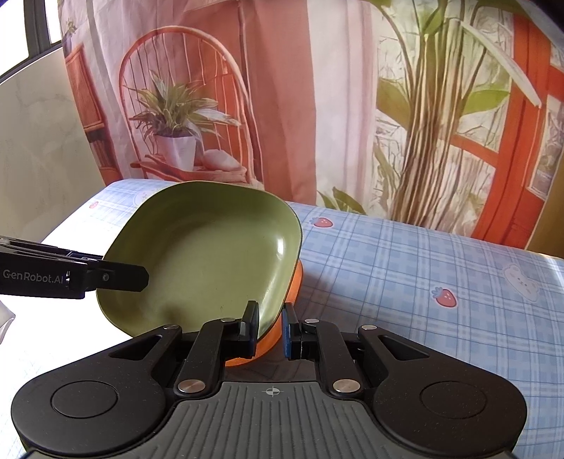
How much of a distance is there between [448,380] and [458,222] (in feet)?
1.29

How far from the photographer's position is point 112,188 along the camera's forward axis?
20.11 inches

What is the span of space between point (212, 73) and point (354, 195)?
334mm

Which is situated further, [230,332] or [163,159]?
[163,159]

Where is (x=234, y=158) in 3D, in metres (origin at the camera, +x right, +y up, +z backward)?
(-0.077, 0.177, -0.503)

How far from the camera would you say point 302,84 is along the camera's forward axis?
34.2 centimetres

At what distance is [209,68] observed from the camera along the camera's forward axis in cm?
38.0

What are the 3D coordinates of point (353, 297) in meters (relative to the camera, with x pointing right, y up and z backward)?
(0.079, -0.050, -0.250)

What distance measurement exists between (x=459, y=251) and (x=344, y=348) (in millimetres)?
303

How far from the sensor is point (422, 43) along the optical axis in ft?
0.71

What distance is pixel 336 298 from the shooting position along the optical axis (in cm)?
25.2

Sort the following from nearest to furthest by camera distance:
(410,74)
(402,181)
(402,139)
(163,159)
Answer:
(410,74), (402,139), (402,181), (163,159)

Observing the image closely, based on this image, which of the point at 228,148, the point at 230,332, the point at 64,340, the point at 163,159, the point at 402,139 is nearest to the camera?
the point at 230,332

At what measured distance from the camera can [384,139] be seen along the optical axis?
338 millimetres

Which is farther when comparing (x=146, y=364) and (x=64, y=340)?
(x=64, y=340)

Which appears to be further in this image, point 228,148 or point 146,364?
point 228,148

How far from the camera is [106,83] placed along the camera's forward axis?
0.51 m

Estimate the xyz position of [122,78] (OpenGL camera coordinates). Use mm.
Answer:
(-377, 421, -476)

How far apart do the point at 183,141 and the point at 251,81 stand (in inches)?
8.94

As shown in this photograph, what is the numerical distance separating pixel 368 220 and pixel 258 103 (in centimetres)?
26.1

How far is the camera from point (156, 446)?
36mm

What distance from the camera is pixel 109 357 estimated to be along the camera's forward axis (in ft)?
0.20

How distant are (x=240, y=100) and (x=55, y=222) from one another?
3.499 feet
